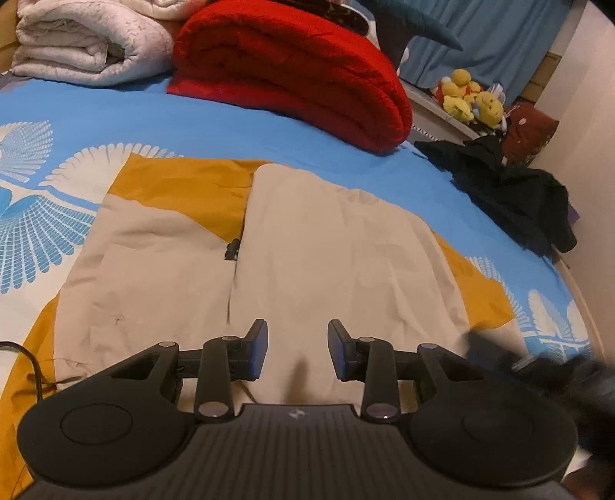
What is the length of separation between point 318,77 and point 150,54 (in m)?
0.365

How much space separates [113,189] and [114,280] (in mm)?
121

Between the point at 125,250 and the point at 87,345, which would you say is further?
the point at 125,250

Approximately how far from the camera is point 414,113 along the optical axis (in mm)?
1054

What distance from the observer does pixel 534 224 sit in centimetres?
70.7

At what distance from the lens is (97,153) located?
1.030 ft

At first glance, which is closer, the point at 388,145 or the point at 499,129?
the point at 388,145

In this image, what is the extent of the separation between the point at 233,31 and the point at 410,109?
0.432 metres

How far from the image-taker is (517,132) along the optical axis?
1.075 m

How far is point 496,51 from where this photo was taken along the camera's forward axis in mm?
1237

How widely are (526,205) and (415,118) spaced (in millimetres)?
601

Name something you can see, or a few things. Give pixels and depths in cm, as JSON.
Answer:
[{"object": "blue bedspread", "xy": [231, 127], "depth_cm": 48.0}]

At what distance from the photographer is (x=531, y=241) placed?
0.720 metres

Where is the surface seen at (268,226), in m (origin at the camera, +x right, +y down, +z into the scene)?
(-0.031, -0.030, 0.270)

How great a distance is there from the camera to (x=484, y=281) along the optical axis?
0.449m

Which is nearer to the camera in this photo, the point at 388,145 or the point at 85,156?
the point at 85,156

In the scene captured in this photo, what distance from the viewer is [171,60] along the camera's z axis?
0.504 metres

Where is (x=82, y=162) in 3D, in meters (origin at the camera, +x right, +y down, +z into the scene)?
(-0.298, -0.131, 0.291)
